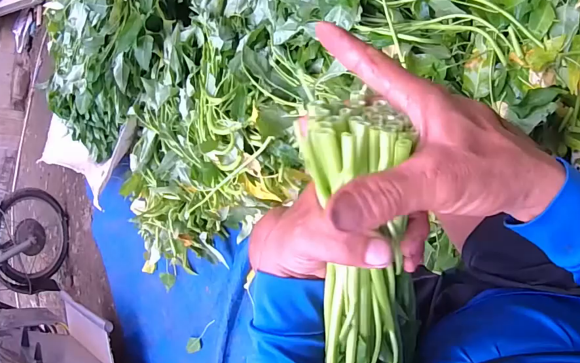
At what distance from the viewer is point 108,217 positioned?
167.0cm

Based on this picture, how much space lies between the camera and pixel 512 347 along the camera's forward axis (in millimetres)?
304

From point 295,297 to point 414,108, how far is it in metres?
0.191

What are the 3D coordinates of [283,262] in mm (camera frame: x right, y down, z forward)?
(-6, 62, 312)

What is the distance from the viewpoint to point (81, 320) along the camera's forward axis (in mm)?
1450

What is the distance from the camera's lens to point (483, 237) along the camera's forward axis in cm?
43.0

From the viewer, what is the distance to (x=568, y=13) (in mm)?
527

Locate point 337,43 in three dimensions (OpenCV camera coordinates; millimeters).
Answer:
(29, -95, 266)

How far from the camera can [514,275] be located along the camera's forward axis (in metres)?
0.387

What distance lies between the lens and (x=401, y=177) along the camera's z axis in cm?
20.9

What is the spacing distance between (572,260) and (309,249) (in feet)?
0.614

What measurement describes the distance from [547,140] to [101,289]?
1893 mm

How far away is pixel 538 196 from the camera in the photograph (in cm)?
21.3

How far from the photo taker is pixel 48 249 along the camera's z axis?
7.011ft

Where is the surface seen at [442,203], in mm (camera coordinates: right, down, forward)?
(82, 12, 206)
